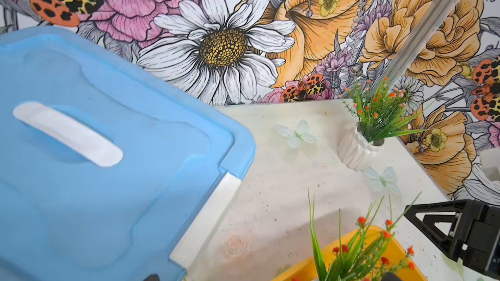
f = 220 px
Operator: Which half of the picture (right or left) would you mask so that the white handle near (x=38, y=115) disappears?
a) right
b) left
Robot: b)
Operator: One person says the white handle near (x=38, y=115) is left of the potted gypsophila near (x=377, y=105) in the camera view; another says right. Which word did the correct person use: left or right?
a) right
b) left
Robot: b)
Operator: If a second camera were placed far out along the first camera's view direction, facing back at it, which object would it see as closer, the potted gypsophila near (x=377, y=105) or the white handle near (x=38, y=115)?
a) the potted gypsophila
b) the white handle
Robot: a)
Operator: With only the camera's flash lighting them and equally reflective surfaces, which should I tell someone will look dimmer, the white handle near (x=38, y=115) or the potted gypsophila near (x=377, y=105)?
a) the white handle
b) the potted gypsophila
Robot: b)
